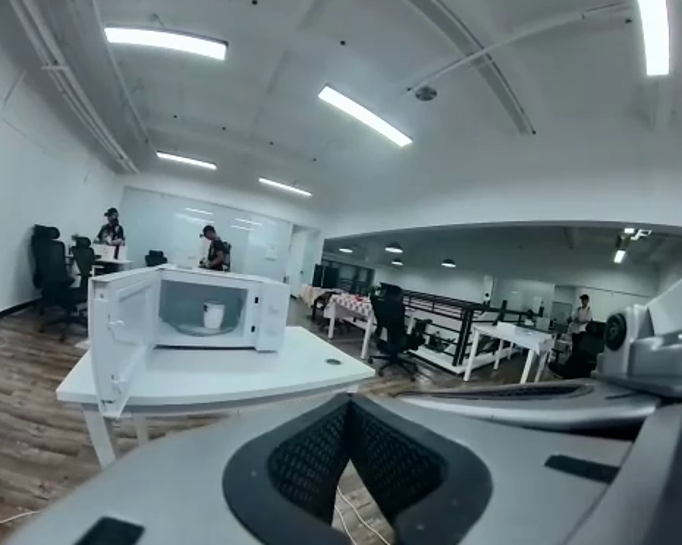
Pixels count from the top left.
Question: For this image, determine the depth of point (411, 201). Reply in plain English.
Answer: The distance from the camera to point (411, 201) comes out to 3.76 metres.

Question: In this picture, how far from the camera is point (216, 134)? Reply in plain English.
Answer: Measured from the camera, point (216, 134) is 4.08 metres away.

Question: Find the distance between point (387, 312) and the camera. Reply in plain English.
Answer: Point (387, 312) has a depth from the camera of 2.32 metres.

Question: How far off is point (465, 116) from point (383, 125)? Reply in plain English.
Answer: In the real scene, point (383, 125) and point (465, 116) are separated by 1.40 metres, point to point.

